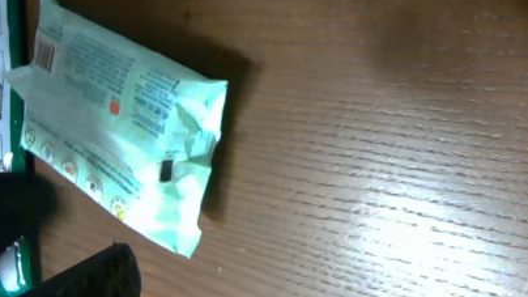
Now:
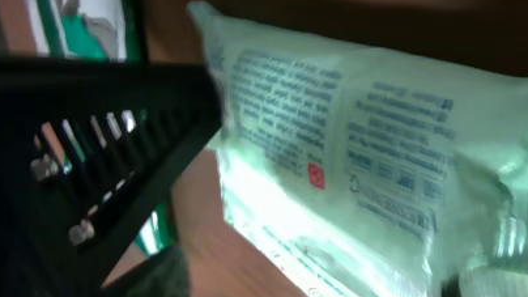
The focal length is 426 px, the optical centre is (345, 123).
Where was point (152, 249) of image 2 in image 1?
[11, 285]
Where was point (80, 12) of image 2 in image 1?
out of view
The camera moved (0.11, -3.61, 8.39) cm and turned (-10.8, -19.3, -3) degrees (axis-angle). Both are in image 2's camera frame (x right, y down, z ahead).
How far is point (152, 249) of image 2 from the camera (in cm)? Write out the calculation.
In image 1: (11, 285)
Lens distortion: small
Without the rotation = (11, 285) rotated by (10.8, 19.3, 3) degrees = (205, 168)
Disparity in y = 168 - 249 = -81 px
Pixels from centre = 168 - 123 = 45 px
Depth = (focal length * move down - pixels from centre * move ahead) / disparity = (426 * (-3.61) - 45 * 8.39) / (-81) = (-1537.86 - 377.55) / (-81) = -1915.41 / (-81) = 23.6 cm
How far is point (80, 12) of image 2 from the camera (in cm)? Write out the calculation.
In image 1: out of view, so can't triangulate
Depth: about 19.5 cm
